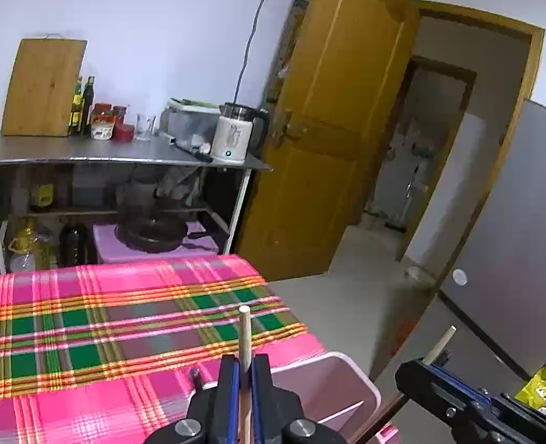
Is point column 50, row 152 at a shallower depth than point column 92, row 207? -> Yes
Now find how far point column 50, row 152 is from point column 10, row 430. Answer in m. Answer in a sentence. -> distance from point column 10, row 430 to point column 50, row 152 is roughly 0.997m
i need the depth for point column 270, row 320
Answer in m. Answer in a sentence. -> From the viewpoint of this photo, point column 270, row 320 is 0.502m away.
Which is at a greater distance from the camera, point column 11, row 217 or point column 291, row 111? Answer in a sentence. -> Of point column 11, row 217 and point column 291, row 111, the camera is farther from point column 291, row 111.
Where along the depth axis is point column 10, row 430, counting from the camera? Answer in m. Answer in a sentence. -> In this image, the depth of point column 10, row 430 is roughly 0.189m.
